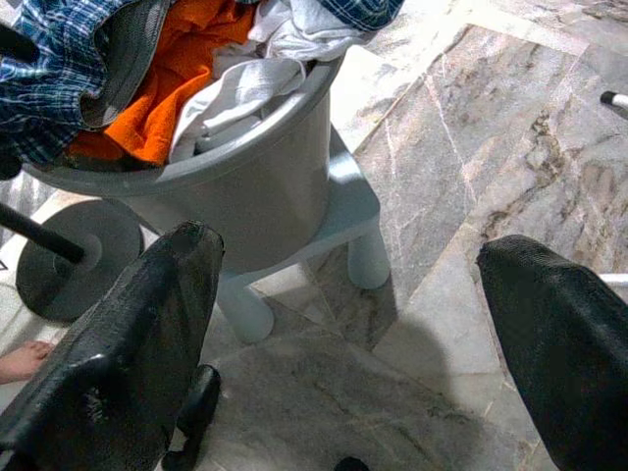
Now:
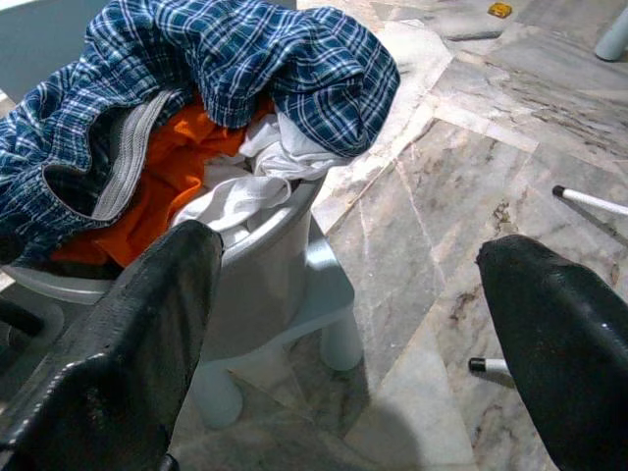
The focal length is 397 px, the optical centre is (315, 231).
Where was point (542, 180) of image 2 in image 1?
[589, 86]
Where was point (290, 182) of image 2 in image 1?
[304, 63]
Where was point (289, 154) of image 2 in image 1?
[302, 32]
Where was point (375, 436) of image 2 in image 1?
[403, 348]
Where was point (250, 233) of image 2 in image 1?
[262, 121]
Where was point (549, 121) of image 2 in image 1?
[603, 17]
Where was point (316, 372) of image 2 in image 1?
[344, 290]
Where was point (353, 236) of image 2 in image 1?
[380, 157]
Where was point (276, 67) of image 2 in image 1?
out of view
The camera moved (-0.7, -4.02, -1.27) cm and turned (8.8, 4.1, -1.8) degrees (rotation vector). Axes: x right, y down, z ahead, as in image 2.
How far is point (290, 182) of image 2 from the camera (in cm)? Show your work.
Same point in image 1: (304, 63)
Lens distortion: small
Without the rotation = (304, 63) rotated by (-8.8, -4.1, 1.8) degrees = (281, 130)
Shift in y = 130 - 182 = -52 px
Pixels from centre = 130 - 231 = -101 px
Depth = (focal length * move down - pixels from centre * move ahead) / shift = (397 * (-4.02) - (-101) * (-1.27)) / (-52) = (-1595.94 - 128.27) / (-52) = -1724.21 / (-52) = 33.2 cm
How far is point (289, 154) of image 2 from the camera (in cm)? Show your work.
Same point in image 1: (302, 32)
Lens distortion: small
Without the rotation = (302, 32) rotated by (-8.8, -4.1, 1.8) degrees = (280, 102)
Shift in y = 102 - 154 = -52 px
Pixels from centre = 102 - 231 = -129 px
Depth = (focal length * move down - pixels from centre * move ahead) / shift = (397 * (-4.02) - (-129) * (-1.27)) / (-52) = (-1595.94 - 163.83) / (-52) = -1759.77 / (-52) = 33.8 cm
